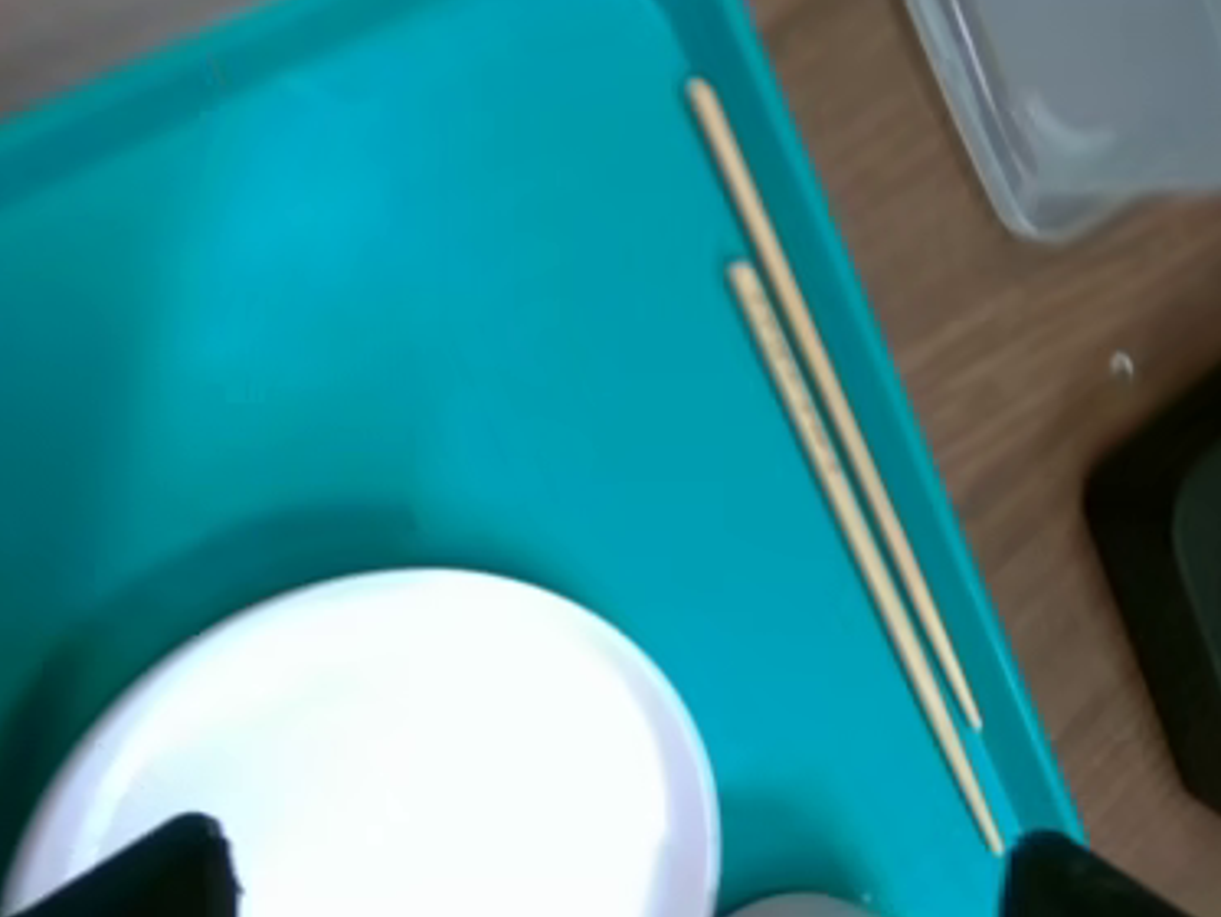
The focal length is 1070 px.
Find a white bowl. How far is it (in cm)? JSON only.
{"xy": [427, 738], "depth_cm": 29.1}
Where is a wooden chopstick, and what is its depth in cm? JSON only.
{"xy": [744, 283], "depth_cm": 31.7}
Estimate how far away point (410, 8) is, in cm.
26.9
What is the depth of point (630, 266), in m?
0.30
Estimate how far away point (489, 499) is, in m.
0.30
